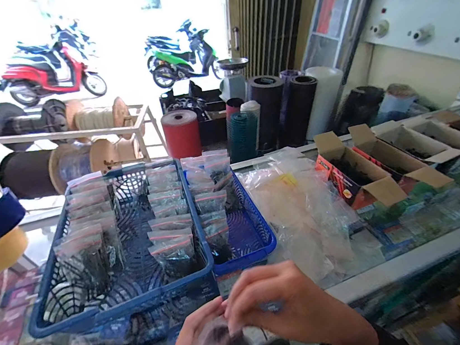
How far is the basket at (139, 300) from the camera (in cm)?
40.0
